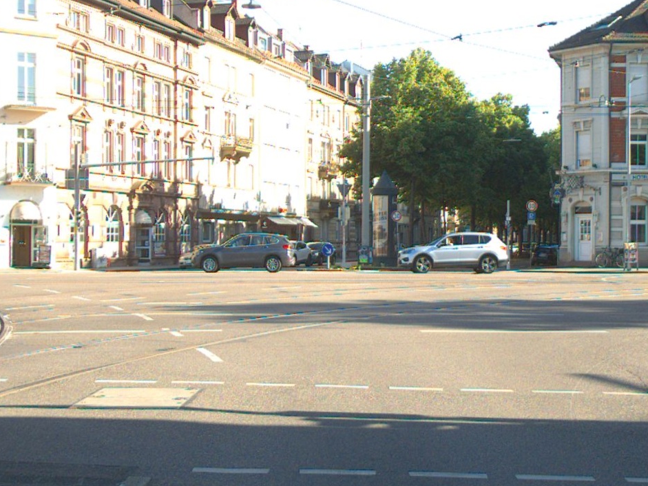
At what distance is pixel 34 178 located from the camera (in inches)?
2299

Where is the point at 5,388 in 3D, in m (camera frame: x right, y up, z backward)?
(-2.95, -1.29, -10.51)

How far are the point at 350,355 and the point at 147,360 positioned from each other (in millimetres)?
2414

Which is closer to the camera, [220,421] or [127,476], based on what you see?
[127,476]

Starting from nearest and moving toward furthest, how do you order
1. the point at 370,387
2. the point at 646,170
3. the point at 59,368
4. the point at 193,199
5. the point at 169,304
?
the point at 370,387
the point at 59,368
the point at 169,304
the point at 646,170
the point at 193,199

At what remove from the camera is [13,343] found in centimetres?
1466

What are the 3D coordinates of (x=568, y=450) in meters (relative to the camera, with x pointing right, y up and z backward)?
(1.74, -1.41, -7.87)

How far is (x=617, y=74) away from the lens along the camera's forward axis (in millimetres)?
57196

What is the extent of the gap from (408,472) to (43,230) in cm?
5589

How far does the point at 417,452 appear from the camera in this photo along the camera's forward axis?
7598 mm

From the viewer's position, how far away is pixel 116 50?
66173 mm

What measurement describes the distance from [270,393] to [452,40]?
14.9 metres

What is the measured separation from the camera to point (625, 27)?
5802cm

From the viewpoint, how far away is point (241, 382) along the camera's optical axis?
10778 millimetres

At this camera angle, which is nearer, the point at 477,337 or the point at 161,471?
the point at 161,471

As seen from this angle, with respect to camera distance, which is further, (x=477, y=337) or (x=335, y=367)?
(x=477, y=337)

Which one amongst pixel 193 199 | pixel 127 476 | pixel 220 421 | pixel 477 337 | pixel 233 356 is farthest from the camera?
pixel 193 199

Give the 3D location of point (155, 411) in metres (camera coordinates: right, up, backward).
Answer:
(-1.33, -1.28, -8.92)

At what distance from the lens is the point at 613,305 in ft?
72.8

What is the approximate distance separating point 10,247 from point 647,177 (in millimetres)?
33120

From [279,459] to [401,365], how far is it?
518cm

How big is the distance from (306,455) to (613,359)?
669 centimetres

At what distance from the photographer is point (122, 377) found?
11.1m
